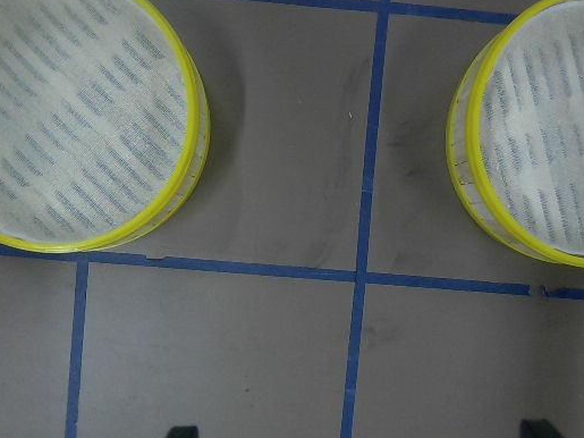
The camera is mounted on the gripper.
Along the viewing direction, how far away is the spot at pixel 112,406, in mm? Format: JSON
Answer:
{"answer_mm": 470}
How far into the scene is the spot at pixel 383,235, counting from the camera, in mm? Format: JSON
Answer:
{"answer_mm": 465}
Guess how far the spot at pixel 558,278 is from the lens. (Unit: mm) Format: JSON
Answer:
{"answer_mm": 465}
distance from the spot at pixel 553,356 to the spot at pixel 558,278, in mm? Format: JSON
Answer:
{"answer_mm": 72}
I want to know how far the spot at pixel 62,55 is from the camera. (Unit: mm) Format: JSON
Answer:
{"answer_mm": 436}
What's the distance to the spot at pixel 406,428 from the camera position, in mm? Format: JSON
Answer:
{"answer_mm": 465}
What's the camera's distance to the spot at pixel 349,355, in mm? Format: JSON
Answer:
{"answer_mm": 466}
